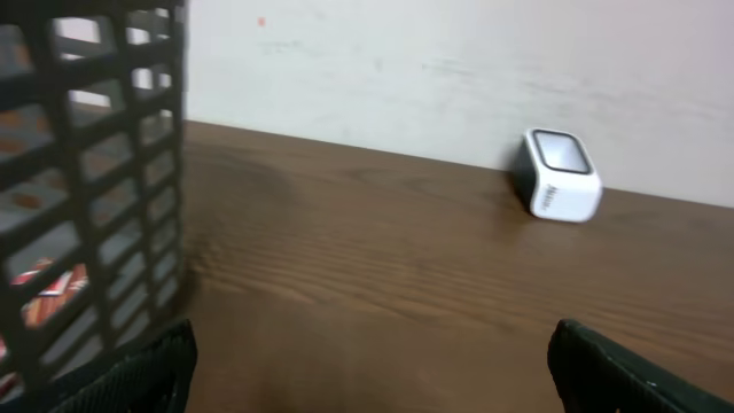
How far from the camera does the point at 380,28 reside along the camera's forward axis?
0.520 m

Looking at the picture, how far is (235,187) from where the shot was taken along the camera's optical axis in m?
0.450

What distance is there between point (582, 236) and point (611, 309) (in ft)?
0.420

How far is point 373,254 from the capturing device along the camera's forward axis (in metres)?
0.381

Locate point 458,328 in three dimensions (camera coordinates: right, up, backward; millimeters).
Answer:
(75, -103, -315)

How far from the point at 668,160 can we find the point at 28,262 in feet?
2.607

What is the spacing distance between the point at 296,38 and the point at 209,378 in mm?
458

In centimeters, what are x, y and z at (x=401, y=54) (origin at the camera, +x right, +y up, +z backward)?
(4.6, 21.9, -53.5)

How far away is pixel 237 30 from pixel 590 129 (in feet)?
1.793

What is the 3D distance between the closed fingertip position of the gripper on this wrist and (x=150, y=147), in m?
0.129

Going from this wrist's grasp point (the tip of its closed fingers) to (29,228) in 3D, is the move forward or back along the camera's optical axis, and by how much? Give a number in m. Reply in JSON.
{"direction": "forward", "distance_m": 0.025}

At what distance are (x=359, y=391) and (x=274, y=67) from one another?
0.472 metres

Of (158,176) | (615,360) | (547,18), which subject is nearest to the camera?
(615,360)

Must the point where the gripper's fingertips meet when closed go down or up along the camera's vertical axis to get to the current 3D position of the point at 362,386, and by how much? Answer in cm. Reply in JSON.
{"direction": "down", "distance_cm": 9.1}

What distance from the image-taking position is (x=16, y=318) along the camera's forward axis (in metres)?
0.128

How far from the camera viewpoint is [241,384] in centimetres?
24.6

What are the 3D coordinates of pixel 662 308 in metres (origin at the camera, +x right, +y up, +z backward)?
(0.300, -0.104, -0.378)

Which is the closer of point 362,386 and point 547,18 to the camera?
point 362,386

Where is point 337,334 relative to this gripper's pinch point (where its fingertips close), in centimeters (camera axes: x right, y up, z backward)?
(-2.4, -6.6, -19.6)

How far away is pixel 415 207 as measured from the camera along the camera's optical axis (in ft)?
1.548

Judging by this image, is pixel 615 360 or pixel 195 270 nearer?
pixel 615 360

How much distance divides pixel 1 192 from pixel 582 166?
21.53 inches

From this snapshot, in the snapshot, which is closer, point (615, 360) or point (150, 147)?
point (615, 360)

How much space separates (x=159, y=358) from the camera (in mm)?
83

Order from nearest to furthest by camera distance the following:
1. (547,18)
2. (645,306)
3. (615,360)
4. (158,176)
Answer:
(615,360), (158,176), (645,306), (547,18)

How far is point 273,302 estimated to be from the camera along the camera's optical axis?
1.016 feet

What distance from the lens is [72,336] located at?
0.156m
